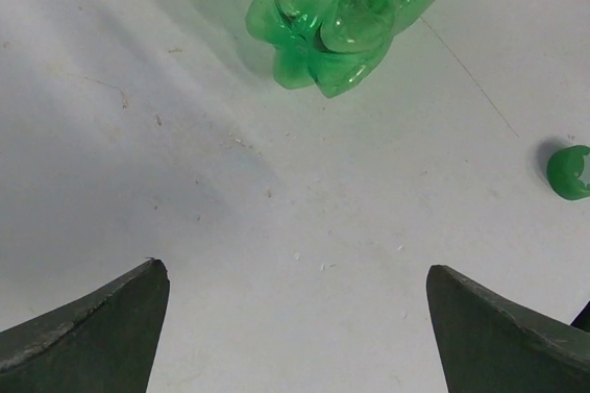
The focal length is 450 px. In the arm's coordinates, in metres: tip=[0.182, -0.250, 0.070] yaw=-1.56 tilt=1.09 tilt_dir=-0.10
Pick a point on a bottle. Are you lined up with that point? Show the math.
Bottle: pixel (329, 16)
Spot straight below the gripper: (267, 286)
Offset right in the image: about 0.015 m
Offset up in the image: about 0.103 m
Image right, in the arm's axes = (cos(yaw), sin(yaw)) = (cos(-1.56), sin(-1.56)) = (0.011, -1.000)
Image up, in the arm's axes = (-sin(yaw), cos(yaw)) = (1.000, 0.011)
Move = offset right * image right + offset up * image up = 0.015 * (0.011, -1.000) + 0.103 * (1.000, 0.011) = (0.103, -0.014) m
Target = tip + move = (0.182, -0.250) + (0.103, -0.014) = (0.285, -0.264) m
Distance to move = sqrt(0.103^2 + (-0.014)^2) = 0.104 m
Lined up (within 0.02 m)? 0.104 >= 0.02, so no
